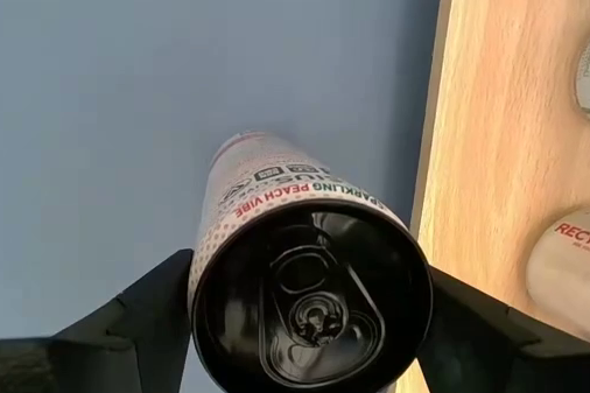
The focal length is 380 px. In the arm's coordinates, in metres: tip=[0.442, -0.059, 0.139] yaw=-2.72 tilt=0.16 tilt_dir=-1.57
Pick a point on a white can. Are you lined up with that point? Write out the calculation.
White can: pixel (582, 267)
Spot straight below the gripper: (305, 276)
Offset right in the image ≈ 0.149 m
Offset up in the image ≈ -0.025 m (as if seen from straight overhead; perspective puts the point's pixel above the landing spot)
Image right, in the arm's axes = (cos(yaw), sin(yaw)) = (cos(-2.72), sin(-2.72)) = (-0.912, -0.409)
Image up, in the arm's axes = (-sin(yaw), cos(yaw)) = (0.409, -0.912)
Move = offset right · image right + offset up · image up = 0.149 · (-0.912, -0.409) + (-0.025) · (0.409, -0.912) = (-0.146, -0.038) m
New position = tip + move = (0.442, -0.059) + (-0.146, -0.038) = (0.296, -0.097) m
Length of the move = √((-0.146)² + (-0.038)²) = 0.151 m
Lined up (within 0.02 m)? 0.151 ≥ 0.02, so no
